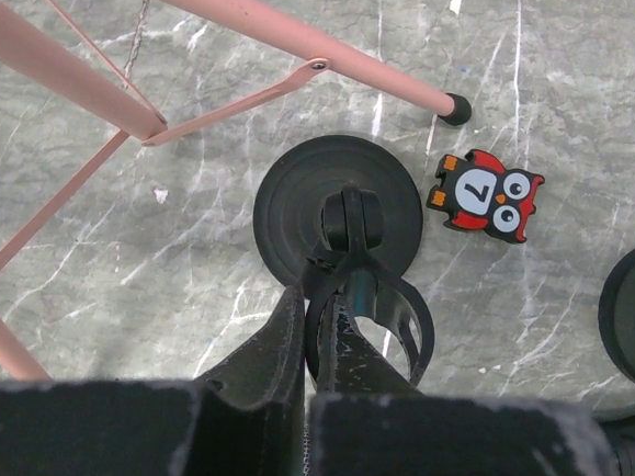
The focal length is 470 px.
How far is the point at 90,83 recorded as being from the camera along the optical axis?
9.01 inches

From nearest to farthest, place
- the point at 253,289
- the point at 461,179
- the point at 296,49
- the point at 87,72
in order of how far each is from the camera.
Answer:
1. the point at 296,49
2. the point at 87,72
3. the point at 461,179
4. the point at 253,289

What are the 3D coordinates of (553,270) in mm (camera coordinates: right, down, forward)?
(165, 23, 323)

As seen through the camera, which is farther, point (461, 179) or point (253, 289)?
point (253, 289)

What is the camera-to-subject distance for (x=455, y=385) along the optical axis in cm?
32.4

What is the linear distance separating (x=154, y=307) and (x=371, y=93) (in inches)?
8.55

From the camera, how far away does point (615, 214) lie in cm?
32.1

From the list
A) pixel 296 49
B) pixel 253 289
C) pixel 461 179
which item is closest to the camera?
pixel 296 49

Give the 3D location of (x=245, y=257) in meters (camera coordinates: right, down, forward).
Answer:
(-0.051, 0.014, 0.339)

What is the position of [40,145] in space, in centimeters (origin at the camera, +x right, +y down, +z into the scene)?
(-20.2, -6.7, 35.4)

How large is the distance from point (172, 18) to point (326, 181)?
0.17 metres

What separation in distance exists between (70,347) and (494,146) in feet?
1.10

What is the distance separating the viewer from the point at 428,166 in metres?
0.33

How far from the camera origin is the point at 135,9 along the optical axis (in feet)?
1.16

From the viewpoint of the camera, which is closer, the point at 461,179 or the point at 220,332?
the point at 461,179

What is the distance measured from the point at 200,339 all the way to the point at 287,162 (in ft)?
0.46

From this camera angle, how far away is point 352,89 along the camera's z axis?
13.34 inches

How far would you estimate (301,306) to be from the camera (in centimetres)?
12.5

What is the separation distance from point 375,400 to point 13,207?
392 mm

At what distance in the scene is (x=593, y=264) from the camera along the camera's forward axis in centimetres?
32.1

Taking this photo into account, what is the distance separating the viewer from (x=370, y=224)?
0.518ft

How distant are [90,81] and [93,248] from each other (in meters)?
0.15

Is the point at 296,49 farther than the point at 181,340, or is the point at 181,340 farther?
the point at 181,340
